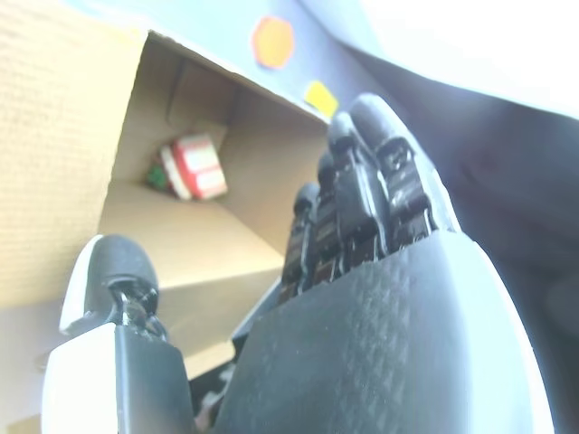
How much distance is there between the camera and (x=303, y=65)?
1.271 feet

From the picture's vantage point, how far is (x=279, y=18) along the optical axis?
0.33 m

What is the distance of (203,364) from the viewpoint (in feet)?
1.06

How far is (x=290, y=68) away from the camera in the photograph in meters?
0.38

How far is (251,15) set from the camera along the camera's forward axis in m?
0.31

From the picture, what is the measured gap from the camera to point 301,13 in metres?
0.34

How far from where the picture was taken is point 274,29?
0.33m
